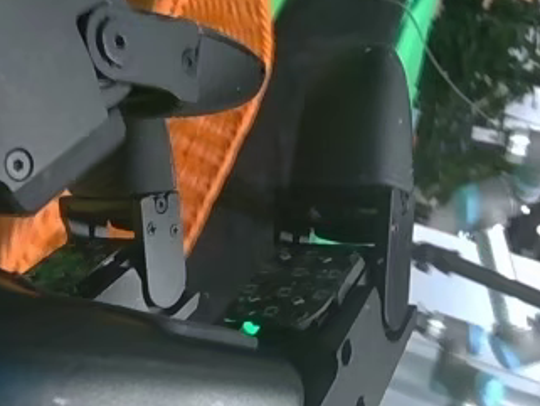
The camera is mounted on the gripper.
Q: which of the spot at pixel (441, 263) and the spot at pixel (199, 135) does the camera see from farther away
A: the spot at pixel (441, 263)
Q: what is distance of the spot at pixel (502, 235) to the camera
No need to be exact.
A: 5 feet
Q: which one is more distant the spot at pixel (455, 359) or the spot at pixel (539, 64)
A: the spot at pixel (539, 64)
